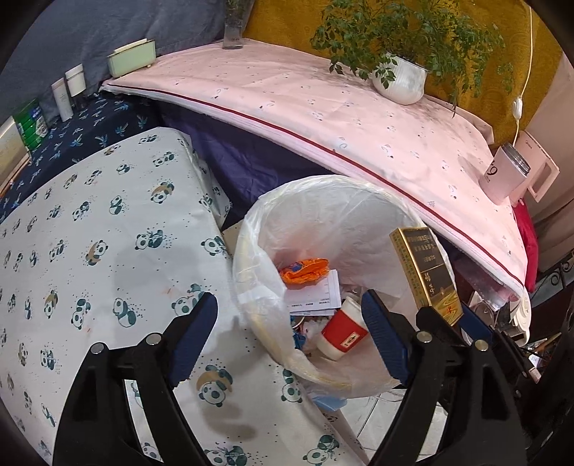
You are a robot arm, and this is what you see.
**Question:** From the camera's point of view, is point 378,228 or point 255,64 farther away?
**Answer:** point 255,64

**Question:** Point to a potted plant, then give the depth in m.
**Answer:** 398,79, 0.424 meters

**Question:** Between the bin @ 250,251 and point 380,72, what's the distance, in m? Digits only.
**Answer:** 0.578

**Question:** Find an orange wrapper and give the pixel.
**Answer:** 305,270

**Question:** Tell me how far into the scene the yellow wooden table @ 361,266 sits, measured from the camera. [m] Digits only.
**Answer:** not in this picture

